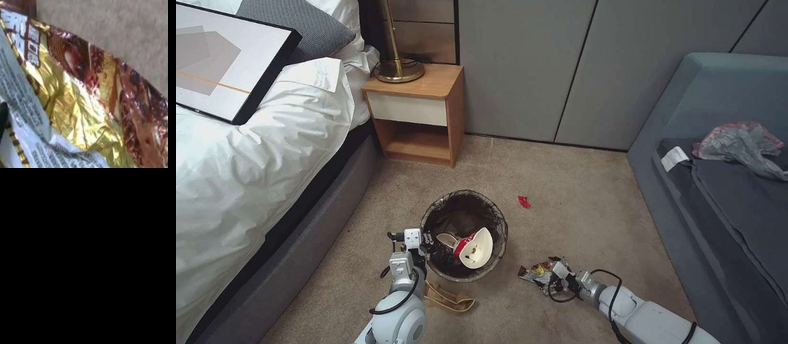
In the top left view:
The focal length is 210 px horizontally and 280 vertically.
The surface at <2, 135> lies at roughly eleven centimetres from the camera.
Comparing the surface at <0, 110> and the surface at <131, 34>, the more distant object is the surface at <131, 34>.
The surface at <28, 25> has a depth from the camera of eleven centimetres.
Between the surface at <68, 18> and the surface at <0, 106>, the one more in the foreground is the surface at <0, 106>.
